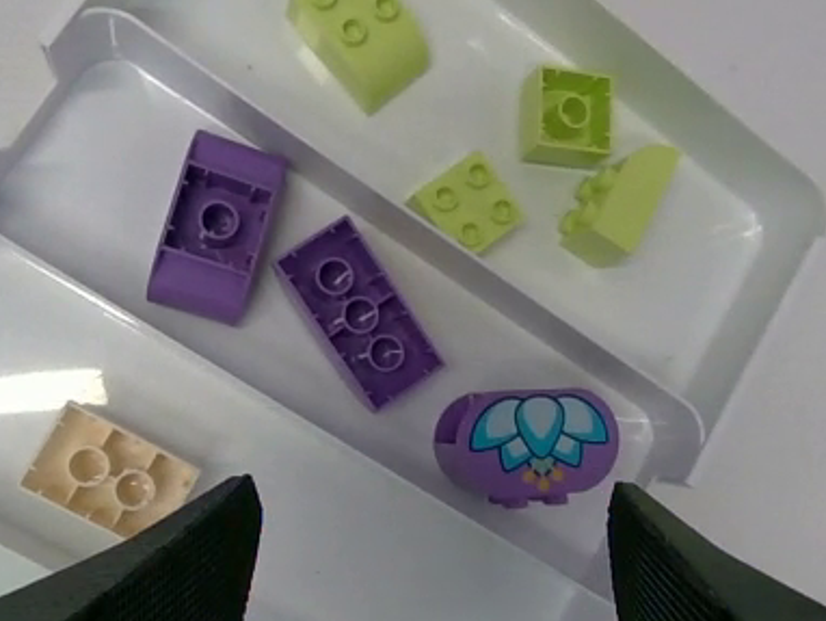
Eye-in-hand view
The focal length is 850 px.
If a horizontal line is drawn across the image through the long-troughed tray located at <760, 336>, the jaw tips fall below it.
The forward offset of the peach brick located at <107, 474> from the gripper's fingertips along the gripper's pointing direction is 6.9 cm.
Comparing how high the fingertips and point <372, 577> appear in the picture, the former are higher.
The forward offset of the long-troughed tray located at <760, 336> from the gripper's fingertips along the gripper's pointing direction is 14.9 cm.
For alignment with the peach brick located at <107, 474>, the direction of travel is left.
